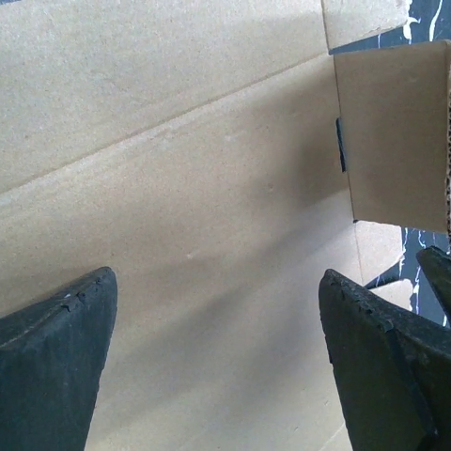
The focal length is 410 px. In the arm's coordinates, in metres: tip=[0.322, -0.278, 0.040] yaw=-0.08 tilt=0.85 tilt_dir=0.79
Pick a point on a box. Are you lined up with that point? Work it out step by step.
Box: at (89, 136)
Spot straight below the gripper: (180, 259)
Gap right in the picture ≈ -0.034 m
Gap up in the picture ≈ 0.050 m
Picture right, in the arm's axes = (cos(yaw), sin(yaw)) = (cos(-0.08), sin(-0.08)) = (0.997, -0.080)
Picture up, in the arm's axes = (-sin(yaw), cos(yaw)) = (0.080, 0.997)
Move = gap right × picture right + gap up × picture up = -0.034 × (0.997, -0.080) + 0.050 × (0.080, 0.997) = (-0.030, 0.053) m
Goal = tip + move = (0.322, -0.278) + (-0.030, 0.053) = (0.292, -0.225) m
Distance to move = √((-0.030)² + 0.053²) = 0.061 m
Lined up (within 0.02 m)? 0.061 ≥ 0.02, so no
